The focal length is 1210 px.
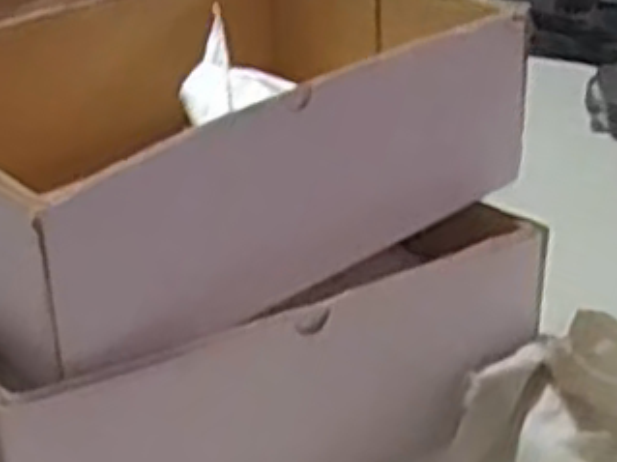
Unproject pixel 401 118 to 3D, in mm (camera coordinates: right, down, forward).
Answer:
(45, -55, 591)

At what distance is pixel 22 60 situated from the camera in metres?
0.627

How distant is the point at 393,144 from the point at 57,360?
200mm

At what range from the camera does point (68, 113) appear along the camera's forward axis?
25.28 inches

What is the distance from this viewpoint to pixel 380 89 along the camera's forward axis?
583 millimetres

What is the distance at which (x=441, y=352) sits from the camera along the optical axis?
0.600 m

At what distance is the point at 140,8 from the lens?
680mm

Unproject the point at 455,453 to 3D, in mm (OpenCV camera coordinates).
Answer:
(69, 105, 592)

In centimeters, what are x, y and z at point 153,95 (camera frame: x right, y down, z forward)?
(-8.7, -7.7, 67.7)

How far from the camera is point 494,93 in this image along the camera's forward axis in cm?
62.3

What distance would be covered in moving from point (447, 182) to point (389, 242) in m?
0.046

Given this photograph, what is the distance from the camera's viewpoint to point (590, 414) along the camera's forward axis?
62.0cm

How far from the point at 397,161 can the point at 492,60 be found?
7.4 centimetres

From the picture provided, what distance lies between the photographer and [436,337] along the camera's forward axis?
1.956 feet

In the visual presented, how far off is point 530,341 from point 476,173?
0.290 feet

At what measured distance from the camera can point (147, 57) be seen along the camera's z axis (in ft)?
2.217

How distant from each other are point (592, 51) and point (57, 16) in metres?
0.632

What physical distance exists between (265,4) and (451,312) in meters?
0.244
